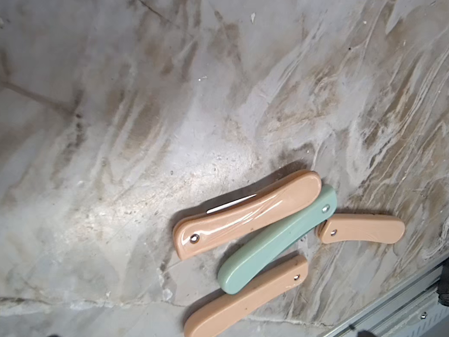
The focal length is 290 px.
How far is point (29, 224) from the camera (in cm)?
13.0
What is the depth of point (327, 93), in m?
0.173
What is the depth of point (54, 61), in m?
0.112
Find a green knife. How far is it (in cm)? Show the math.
Pixel: (262, 249)
Edges: (220, 285), (335, 191)
Size in the image = sqrt((335 - 220)^2 + (285 - 191)^2) = 149 px
True size: about 9.5 cm
Distance = focal length * true size / size in the image = 290 * 9.5 / 149 = 18.5 cm
